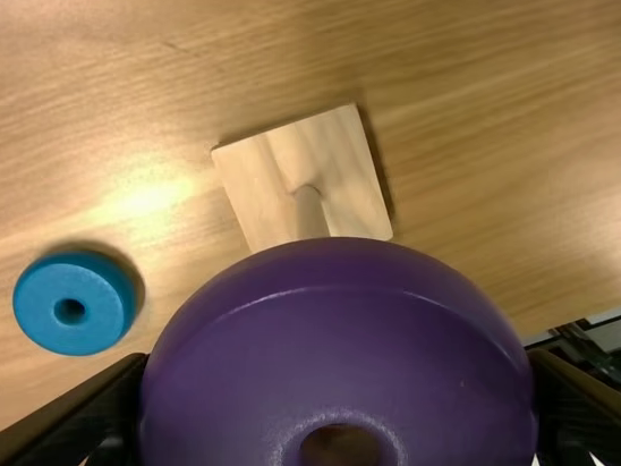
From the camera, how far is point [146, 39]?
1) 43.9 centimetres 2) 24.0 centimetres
2
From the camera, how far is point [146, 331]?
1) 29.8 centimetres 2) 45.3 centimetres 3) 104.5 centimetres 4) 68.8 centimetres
1
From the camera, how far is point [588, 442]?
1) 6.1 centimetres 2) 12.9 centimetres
1
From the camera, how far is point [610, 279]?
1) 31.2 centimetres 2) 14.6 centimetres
1
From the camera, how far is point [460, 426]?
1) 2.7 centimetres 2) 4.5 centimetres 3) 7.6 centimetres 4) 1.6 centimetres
3
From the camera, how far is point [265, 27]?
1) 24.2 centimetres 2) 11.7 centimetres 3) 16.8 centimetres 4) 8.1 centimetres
1
